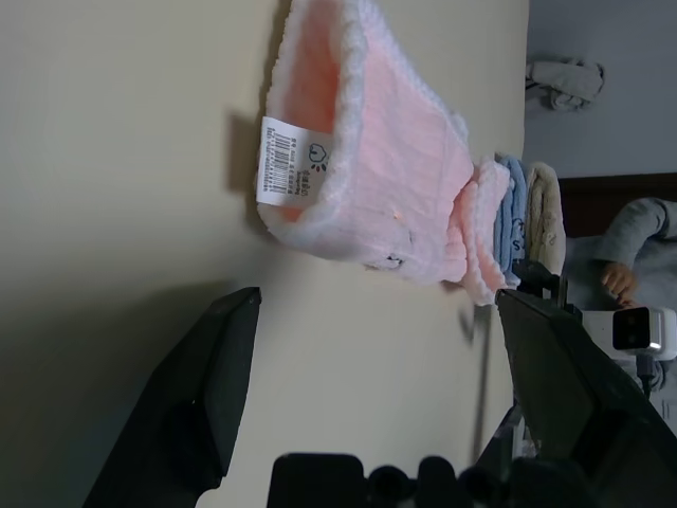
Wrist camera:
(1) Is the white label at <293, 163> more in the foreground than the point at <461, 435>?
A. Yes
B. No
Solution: A. Yes
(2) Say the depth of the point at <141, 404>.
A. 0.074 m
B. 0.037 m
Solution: A. 0.074 m
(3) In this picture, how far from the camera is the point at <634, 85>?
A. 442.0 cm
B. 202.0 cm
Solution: B. 202.0 cm
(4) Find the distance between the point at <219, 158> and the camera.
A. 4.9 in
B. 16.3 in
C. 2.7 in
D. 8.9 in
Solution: A. 4.9 in
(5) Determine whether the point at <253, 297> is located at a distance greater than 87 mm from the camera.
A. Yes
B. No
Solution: A. Yes
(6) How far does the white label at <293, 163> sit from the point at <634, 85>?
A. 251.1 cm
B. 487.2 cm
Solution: A. 251.1 cm
